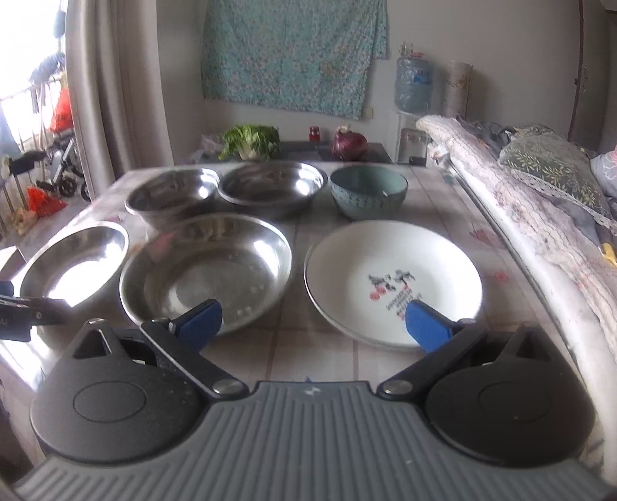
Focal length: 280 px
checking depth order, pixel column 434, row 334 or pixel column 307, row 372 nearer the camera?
Pixel column 434, row 334.

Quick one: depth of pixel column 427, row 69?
About 159.3 cm.

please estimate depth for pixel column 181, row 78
About 164.6 cm.

